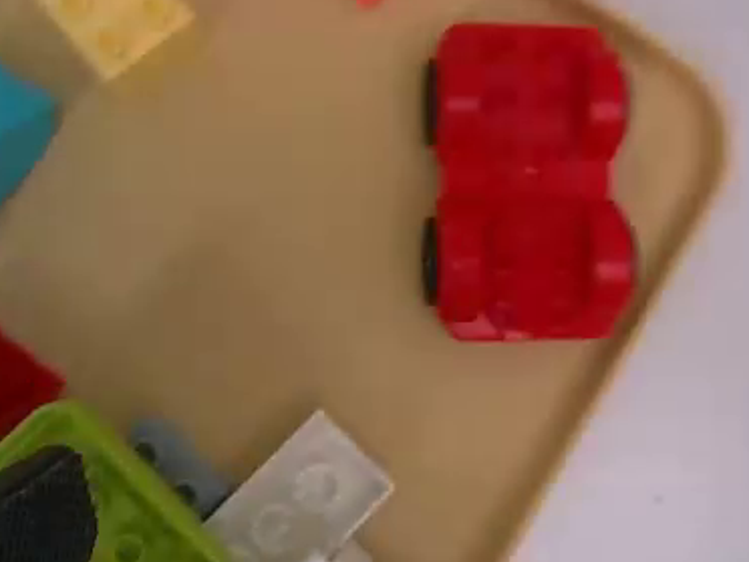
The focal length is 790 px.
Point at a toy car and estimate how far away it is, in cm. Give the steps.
Location: (526, 238)
Endpoints: (529, 27), (529, 339)
Size in pixels = 339 - 27 = 312 px
Physical size ≈ 9.4 cm
Depth = focal length · physical size / size in pixels = 790 · 9.4 / 312 = 23.8 cm
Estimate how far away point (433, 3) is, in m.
0.261
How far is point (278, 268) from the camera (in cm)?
24.5
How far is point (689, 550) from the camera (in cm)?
25.0
